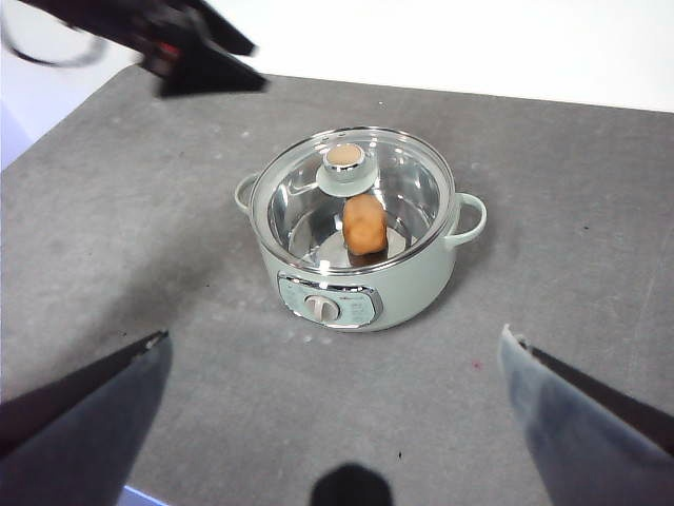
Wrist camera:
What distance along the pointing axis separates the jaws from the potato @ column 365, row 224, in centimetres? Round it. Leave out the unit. 42
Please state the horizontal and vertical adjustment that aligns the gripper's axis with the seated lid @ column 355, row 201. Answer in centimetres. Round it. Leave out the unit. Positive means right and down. [1, 8]
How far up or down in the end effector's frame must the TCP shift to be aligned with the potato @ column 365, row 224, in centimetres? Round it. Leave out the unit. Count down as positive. 10
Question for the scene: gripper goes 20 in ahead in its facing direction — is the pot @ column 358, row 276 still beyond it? No.
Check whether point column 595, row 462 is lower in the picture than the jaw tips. Yes.
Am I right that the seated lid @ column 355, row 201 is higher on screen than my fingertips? Yes.
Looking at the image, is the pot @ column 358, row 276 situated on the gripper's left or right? right
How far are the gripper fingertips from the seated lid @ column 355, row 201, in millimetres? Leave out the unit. 440
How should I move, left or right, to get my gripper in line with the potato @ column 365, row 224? right
